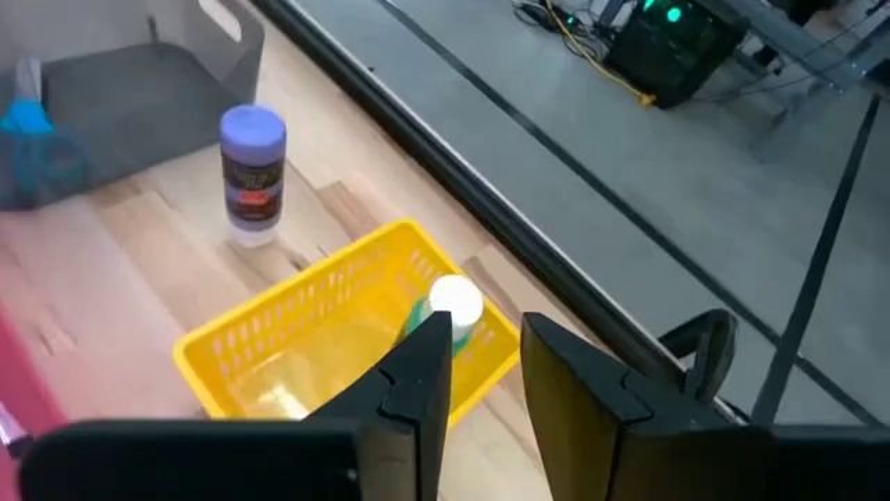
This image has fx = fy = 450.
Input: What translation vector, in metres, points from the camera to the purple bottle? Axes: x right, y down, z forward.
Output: -0.102, -0.067, 0.239
